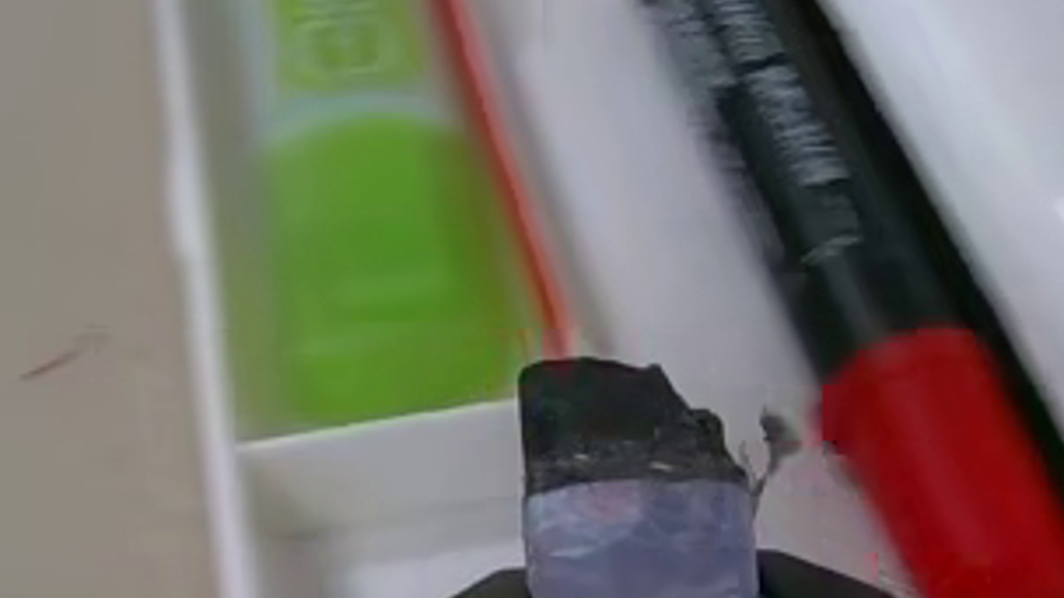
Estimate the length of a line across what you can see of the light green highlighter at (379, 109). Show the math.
Actual span ≈ 2.5 cm
Edge pixels: (257, 127), (455, 98)
Span in pixels = √((455 − 257)² + (127 − 98)²) = 200 px
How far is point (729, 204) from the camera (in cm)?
18.2
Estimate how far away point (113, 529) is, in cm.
15.6
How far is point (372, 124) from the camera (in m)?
0.166
